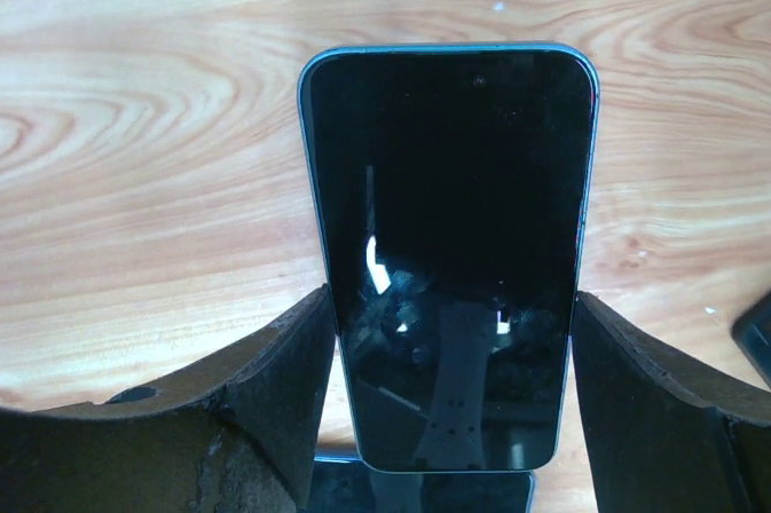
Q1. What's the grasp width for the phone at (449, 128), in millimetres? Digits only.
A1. 68

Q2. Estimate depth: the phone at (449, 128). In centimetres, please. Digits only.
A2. 11.7

